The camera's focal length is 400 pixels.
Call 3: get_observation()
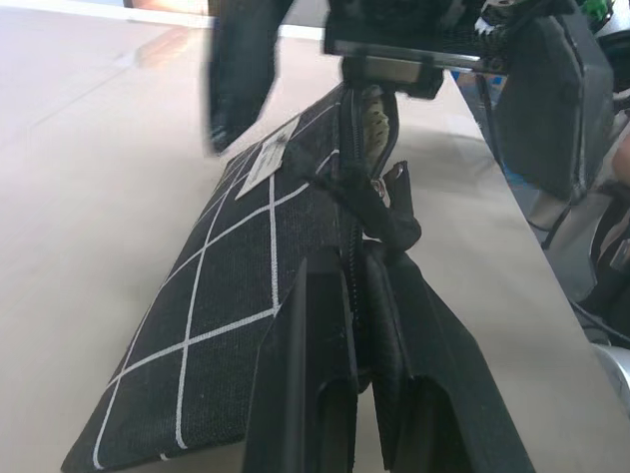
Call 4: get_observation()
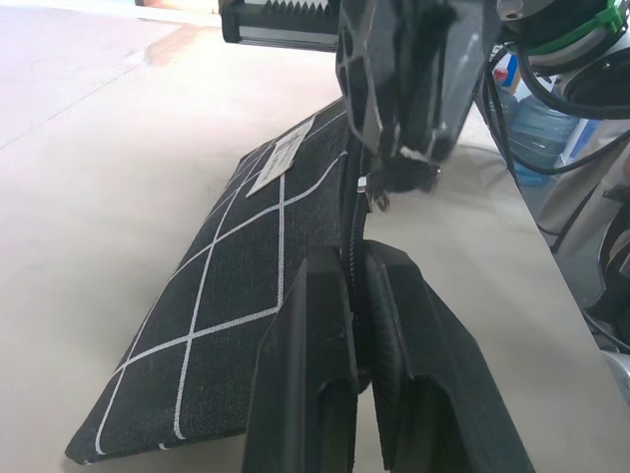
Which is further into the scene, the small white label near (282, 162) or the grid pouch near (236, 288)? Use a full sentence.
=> Of the small white label near (282, 162) and the grid pouch near (236, 288), the more remote from the camera is the small white label.
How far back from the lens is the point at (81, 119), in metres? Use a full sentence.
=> The point at (81, 119) is at a depth of 0.344 metres.
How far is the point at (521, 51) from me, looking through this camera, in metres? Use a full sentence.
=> The point at (521, 51) appears at a camera distance of 0.256 metres.
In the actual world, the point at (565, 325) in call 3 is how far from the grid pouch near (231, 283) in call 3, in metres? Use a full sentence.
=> Measured in 3D, the distance from the point at (565, 325) in call 3 to the grid pouch near (231, 283) in call 3 is 0.178 metres.
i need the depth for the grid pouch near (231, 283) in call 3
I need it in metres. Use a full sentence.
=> Measured from the camera, the grid pouch near (231, 283) in call 3 is 0.130 metres away.
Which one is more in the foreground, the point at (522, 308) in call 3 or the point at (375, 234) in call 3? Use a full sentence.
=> Of the point at (522, 308) in call 3 and the point at (375, 234) in call 3, the lower depth value goes to the point at (375, 234) in call 3.
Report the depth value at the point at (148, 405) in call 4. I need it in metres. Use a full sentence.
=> Judging by eye, the point at (148, 405) in call 4 is 0.118 metres from the camera.
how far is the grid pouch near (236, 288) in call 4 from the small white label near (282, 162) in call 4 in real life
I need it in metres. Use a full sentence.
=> From the small white label near (282, 162) in call 4 to the grid pouch near (236, 288) in call 4 it is 0.072 metres.
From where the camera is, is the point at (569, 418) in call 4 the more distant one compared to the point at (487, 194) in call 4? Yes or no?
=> No.
